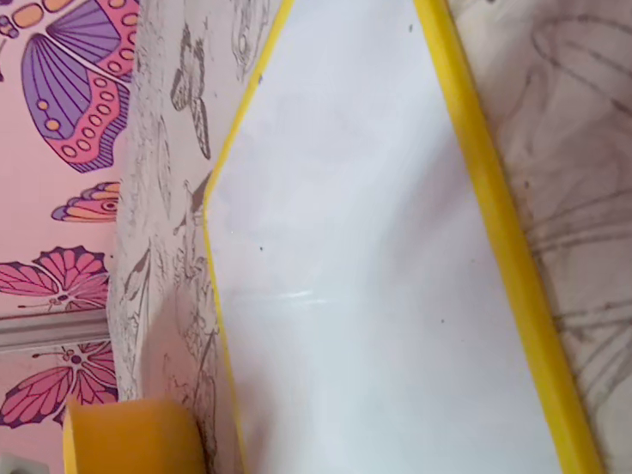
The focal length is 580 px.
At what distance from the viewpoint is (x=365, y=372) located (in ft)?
0.573

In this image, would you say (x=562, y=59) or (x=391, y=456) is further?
(x=391, y=456)

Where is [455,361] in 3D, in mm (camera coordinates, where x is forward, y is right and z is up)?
(134, 34, -28)

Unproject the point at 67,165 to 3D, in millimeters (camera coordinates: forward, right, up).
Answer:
(627, -247, 66)

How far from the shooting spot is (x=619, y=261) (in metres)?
0.094

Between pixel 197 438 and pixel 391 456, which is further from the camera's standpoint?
pixel 197 438

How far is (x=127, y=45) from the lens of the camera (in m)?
0.529

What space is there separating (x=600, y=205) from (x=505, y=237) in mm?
22

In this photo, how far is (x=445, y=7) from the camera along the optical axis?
0.134 m

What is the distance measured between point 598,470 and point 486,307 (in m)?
0.038

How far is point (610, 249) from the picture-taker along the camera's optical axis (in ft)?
0.313

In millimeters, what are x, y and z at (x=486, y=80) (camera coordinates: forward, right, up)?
(123, 37, 31)

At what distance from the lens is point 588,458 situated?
9.9cm

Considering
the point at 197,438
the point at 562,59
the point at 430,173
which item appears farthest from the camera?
the point at 197,438

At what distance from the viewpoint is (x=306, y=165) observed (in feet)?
0.675

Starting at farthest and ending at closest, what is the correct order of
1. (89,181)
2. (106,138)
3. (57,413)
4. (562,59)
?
(57,413)
(89,181)
(106,138)
(562,59)

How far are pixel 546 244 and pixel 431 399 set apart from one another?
0.175 ft

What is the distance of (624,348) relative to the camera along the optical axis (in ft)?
0.307

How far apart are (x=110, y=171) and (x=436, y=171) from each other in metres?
0.569

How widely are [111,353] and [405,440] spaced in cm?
78.8

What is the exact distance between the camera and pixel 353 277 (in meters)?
0.179

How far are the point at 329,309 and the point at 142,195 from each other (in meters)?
0.371

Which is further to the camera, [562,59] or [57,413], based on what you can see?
[57,413]
